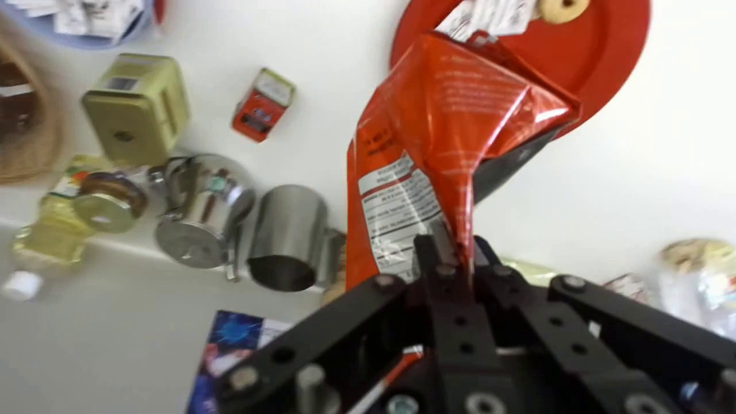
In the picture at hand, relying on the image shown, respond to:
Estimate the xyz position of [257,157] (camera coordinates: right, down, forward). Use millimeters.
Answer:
(-158, -72, 595)

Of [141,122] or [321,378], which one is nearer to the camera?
[321,378]

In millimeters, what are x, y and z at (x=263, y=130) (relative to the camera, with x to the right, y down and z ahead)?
(-126, -93, 503)

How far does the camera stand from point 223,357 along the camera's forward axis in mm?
565

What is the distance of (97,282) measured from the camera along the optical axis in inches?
22.99

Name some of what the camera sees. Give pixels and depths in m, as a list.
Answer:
- red plate (624, 63): 0.456 m
- counter (322, 34): 0.463 m
- oil bottle (52, 235): 0.572 m

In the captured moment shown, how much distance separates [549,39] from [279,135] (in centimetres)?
34.4

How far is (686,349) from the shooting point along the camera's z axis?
0.318ft

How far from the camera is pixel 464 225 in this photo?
13.7cm

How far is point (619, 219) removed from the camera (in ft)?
2.152

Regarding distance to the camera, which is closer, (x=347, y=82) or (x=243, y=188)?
(x=347, y=82)

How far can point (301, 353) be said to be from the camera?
0.093 meters

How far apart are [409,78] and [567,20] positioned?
0.364m

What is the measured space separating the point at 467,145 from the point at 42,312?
2.022ft

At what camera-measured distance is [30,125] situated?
53.8cm

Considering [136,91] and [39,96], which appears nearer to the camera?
[136,91]

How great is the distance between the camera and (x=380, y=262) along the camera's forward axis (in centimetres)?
16.3

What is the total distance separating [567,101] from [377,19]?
350 mm
